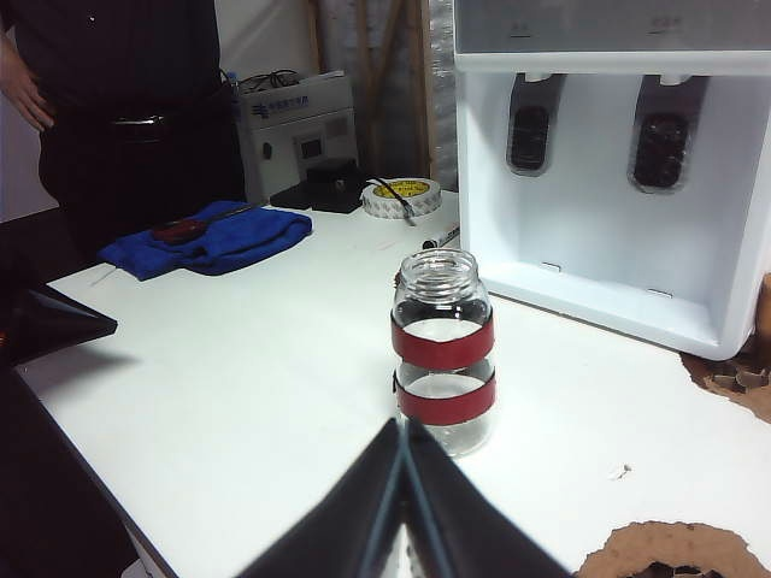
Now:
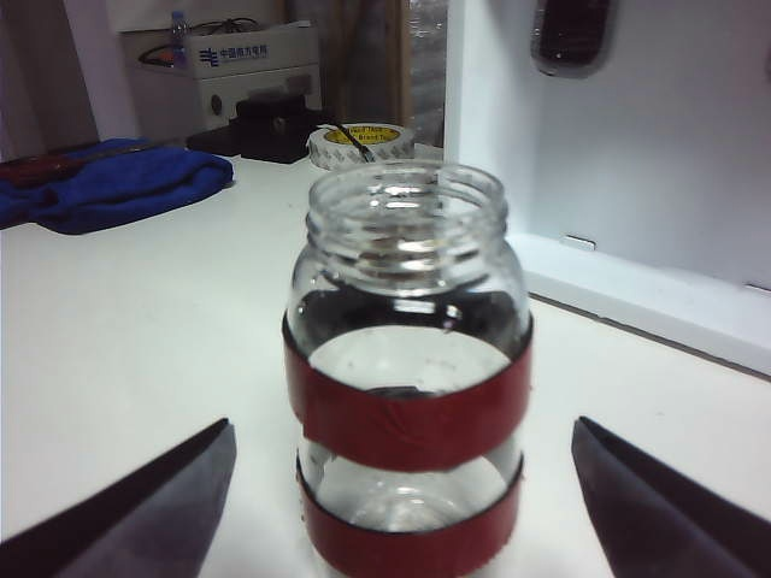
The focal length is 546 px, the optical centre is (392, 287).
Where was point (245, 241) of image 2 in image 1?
[330, 275]
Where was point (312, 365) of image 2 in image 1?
[405, 331]
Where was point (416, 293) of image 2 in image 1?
[444, 302]
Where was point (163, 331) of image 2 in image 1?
[294, 334]
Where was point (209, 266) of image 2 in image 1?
[311, 293]
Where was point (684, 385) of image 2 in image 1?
[605, 351]
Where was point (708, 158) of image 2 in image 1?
[617, 216]
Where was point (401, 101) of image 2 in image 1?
[427, 136]
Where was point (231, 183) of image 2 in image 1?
[311, 232]
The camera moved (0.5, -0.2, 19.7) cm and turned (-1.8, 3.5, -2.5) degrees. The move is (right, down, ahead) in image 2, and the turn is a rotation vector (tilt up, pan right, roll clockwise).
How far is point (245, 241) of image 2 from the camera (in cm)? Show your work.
Match in image 1: (330, 275)
Lens distortion: small
With the camera's turn undone = (330, 275) rotated by (1.8, -3.5, 2.5) degrees = (297, 254)
Shift in x = 297 − 245 = 52 px
Pixels from centre = 297 − 392 = -95 px
Depth = (focal length × move right − pixels from centre × move ahead) / shift = (546 × 0.5 − (-95) × 19.7) / 52 = (273 − (-1871.5)) / 52 = 2144.5 / 52 = 41.2 cm
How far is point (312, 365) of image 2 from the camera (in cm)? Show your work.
Match in image 1: (405, 331)
Lens distortion: small
With the camera's turn undone = (405, 331) rotated by (1.8, -3.5, 2.5) degrees = (370, 314)
Shift in x = 370 − 312 = 58 px
Pixels from centre = 370 − 392 = -22 px
Depth = (focal length × move right − pixels from centre × move ahead) / shift = (546 × 0.5 − (-22) × 19.7) / 58 = (273 − (-433.4)) / 58 = 706.4 / 58 = 12.2 cm
